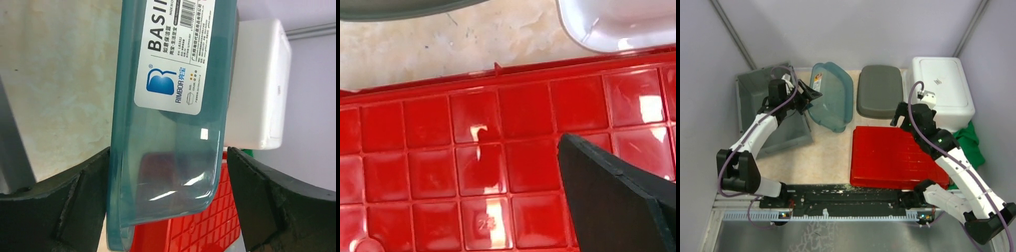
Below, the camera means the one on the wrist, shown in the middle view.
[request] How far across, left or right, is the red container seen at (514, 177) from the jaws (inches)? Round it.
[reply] right: 2 inches
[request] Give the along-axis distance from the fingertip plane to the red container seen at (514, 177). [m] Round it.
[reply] 0.06 meters
